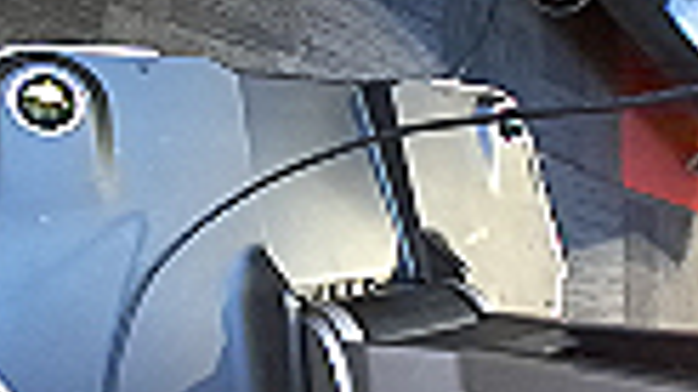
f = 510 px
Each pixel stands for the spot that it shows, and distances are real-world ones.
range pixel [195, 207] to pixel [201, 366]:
13.6 cm
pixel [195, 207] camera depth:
44.2 cm
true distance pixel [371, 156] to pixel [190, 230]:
27.9 cm
